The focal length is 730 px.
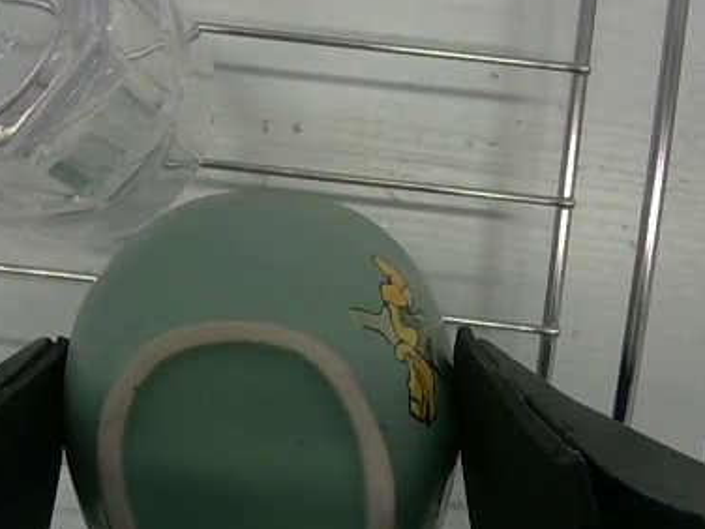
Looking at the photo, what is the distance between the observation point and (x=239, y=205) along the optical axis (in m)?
0.121

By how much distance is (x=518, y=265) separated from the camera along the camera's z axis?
7.55 inches

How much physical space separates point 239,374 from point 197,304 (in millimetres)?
12

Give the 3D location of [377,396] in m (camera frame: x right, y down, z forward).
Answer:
(0.003, 0.019, 0.105)

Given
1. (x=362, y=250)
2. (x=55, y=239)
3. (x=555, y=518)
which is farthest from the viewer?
(x=55, y=239)

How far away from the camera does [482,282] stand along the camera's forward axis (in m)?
0.192

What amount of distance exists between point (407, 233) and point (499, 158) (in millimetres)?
30

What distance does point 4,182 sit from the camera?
4.22 inches

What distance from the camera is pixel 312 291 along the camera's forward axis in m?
0.108

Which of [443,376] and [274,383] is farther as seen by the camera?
[443,376]

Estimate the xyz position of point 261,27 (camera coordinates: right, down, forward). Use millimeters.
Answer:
(-24, -61, 187)

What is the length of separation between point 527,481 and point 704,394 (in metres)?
0.110

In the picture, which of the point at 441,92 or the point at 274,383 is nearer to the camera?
the point at 274,383

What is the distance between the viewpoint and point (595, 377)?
193mm

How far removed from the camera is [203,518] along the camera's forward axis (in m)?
0.102

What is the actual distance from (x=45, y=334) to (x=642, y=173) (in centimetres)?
16.0

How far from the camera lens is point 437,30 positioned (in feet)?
0.622

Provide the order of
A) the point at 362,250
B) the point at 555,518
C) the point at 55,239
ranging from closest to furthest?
the point at 555,518 < the point at 362,250 < the point at 55,239

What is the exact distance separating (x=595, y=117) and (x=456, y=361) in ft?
0.279

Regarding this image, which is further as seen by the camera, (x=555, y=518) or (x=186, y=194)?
(x=186, y=194)

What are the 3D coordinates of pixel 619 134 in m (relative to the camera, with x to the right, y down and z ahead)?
(0.068, -0.033, 0.192)

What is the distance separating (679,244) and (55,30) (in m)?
0.159

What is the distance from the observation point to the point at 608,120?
19.2 centimetres
